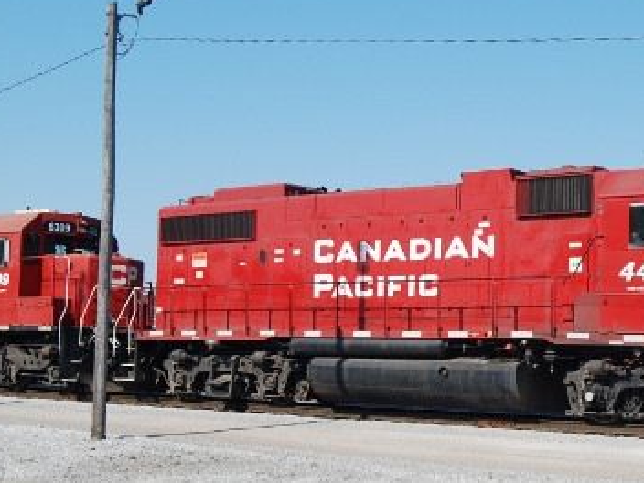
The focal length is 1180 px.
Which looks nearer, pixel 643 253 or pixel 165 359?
pixel 643 253

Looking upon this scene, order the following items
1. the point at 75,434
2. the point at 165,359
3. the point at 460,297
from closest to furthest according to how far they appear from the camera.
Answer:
the point at 75,434 → the point at 460,297 → the point at 165,359

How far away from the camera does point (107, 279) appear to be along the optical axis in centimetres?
1710

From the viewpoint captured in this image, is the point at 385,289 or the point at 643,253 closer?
the point at 643,253

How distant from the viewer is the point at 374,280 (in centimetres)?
2103

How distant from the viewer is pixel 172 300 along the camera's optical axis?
2416 cm

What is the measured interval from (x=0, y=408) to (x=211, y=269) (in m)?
4.71

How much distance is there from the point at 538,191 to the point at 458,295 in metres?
2.30

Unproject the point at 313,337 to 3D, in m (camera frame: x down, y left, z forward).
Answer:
(1.73, 0.14, 21.26)

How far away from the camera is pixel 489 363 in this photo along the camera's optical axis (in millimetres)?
18847

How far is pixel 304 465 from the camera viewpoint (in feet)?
43.6

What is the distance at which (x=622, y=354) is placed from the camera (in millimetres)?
17741

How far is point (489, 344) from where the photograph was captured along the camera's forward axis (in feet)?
63.1

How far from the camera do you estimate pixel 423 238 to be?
20479 millimetres

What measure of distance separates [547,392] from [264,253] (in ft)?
21.6

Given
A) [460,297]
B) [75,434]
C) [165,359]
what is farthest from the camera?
[165,359]

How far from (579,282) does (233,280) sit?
25.0 feet

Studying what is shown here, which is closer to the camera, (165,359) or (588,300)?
(588,300)

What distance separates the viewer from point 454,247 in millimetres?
20008

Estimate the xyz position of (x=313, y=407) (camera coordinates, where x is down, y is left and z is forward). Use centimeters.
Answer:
(306, 15, 2178)

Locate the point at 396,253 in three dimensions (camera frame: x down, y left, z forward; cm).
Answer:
(21, -131, 2081)

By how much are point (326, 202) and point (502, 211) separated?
3911mm

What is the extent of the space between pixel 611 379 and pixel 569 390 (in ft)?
2.58
